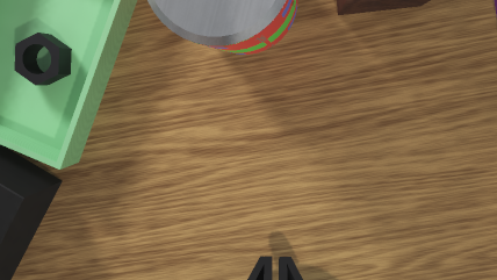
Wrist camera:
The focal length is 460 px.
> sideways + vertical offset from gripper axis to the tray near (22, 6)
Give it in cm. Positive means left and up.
(18.7, 4.5)
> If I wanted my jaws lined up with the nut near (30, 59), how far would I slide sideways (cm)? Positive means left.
17.8
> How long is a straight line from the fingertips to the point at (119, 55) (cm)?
23.9
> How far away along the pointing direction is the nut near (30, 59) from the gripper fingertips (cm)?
20.0
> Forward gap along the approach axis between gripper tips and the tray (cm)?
22.0
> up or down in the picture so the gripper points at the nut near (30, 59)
up
